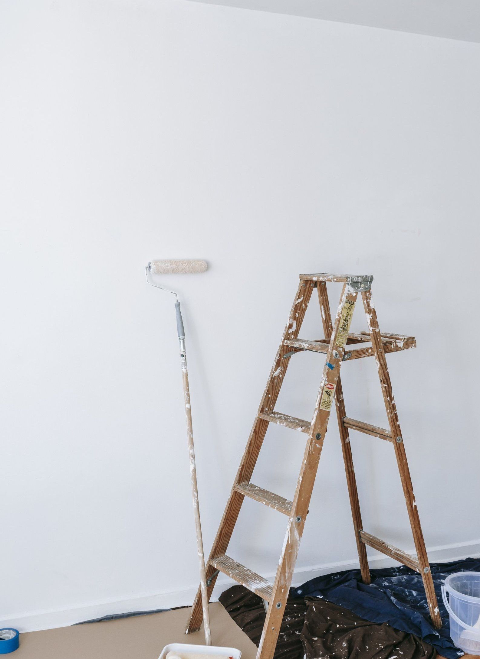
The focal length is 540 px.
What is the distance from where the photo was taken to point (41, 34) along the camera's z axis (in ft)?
6.64

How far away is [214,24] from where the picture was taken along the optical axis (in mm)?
2215

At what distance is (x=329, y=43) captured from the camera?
94.0 inches

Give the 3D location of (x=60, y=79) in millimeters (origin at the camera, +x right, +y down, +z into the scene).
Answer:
(-683, -951, 2059)

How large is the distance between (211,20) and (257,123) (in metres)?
0.44

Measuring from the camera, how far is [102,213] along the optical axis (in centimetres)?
215

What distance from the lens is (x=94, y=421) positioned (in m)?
2.22

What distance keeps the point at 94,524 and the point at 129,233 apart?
1.21 meters

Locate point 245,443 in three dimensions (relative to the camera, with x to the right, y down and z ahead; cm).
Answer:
(3, 51, 243)

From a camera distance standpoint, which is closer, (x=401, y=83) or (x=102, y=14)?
(x=102, y=14)

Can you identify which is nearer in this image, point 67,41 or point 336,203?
point 67,41

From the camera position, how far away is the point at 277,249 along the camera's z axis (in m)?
2.39

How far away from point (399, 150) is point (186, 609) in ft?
7.52

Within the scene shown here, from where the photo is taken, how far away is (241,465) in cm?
219

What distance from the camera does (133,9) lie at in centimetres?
211

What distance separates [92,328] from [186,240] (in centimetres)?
53

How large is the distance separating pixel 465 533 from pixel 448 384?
80 cm

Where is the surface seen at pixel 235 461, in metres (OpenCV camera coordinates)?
(-0.02, 0.59, 2.41)

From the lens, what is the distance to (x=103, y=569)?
2.26 meters

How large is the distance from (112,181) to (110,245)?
25 cm

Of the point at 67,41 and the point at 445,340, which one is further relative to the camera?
the point at 445,340
